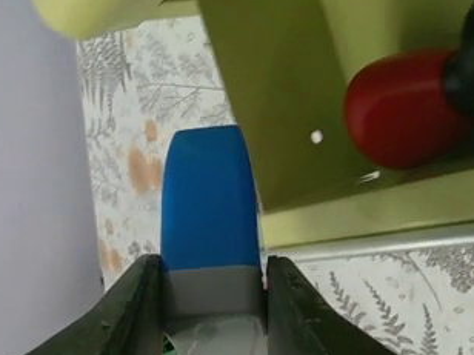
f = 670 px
Could you estimate how far the blue-capped marker seen at (214, 300) is from the camera? I need it in cm. Roughly is fine. Answer in a sentence.

The blue-capped marker seen at (214, 300) lies at roughly 13 centimeters from the camera.

Measure the width of the blue eraser-like block seen at (210, 197) from the image. I need it in cm. Roughly is fine. Answer in a sentence.

To fit around the blue eraser-like block seen at (210, 197), the fingers should spread 2 centimeters.

